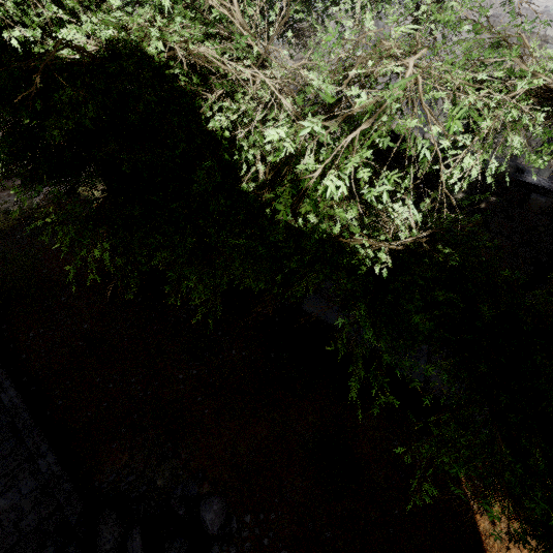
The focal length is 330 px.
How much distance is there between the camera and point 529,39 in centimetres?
2014

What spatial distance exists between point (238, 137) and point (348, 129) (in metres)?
1.85

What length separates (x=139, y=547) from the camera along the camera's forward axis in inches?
249

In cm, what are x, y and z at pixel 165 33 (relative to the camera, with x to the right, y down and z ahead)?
(-106, -232, 304)

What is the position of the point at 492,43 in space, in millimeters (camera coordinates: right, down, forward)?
(1463, -1590, 2284)

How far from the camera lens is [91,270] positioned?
11.8 m

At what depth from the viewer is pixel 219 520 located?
23.3ft

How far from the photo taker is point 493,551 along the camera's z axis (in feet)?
24.9

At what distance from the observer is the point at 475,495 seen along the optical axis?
2.84 m

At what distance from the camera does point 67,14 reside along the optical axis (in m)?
4.00

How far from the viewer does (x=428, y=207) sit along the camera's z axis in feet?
13.8

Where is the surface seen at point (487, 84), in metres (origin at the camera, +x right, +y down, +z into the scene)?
(1.19, -1.09, 1.90)

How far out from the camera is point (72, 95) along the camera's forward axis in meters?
3.02
